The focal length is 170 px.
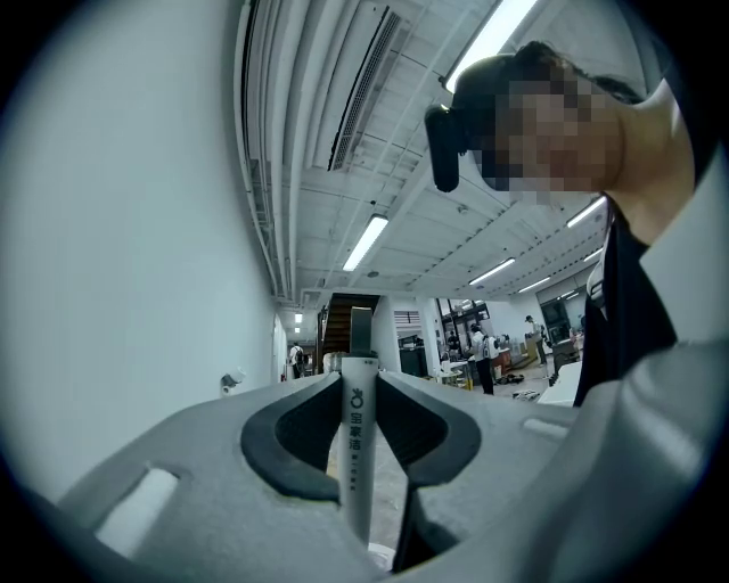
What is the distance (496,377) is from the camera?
3795 millimetres

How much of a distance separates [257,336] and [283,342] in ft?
8.001

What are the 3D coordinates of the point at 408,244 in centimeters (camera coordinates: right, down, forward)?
(82.5, -75.0, 281.7)

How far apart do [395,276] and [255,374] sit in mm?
3234

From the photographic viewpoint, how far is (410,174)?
5.305 ft

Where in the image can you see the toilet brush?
(354,443)

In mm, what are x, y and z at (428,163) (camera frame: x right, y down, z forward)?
(655, -1185, 1362)

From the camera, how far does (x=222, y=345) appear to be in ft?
3.813

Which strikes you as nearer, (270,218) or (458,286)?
(270,218)

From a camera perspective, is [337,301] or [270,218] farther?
[337,301]

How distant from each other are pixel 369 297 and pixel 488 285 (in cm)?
358.1

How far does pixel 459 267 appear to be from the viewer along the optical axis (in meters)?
3.665

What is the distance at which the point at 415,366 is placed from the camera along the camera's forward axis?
3840 mm

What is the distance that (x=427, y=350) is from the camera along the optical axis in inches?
147.78

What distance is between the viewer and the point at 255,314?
7.462 feet

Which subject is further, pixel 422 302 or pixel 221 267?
pixel 422 302

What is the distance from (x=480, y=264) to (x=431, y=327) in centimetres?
191.7

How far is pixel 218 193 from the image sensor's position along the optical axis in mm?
899
